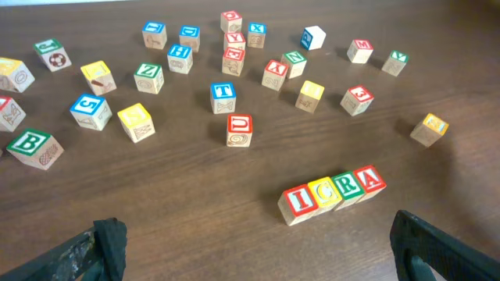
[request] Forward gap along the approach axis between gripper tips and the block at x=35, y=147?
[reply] 16.4 centimeters
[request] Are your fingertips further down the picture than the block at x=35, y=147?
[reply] Yes
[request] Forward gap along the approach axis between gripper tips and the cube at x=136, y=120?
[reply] 21.4 centimeters
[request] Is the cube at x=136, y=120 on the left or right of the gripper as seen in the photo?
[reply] Left
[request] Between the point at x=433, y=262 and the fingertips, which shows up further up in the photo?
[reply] The fingertips
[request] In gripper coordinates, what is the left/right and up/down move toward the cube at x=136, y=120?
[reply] Left by 13.7 centimeters and down by 4.0 centimeters
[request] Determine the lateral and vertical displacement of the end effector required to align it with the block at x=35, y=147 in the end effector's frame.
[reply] Left by 22.7 centimeters and down by 5.2 centimeters
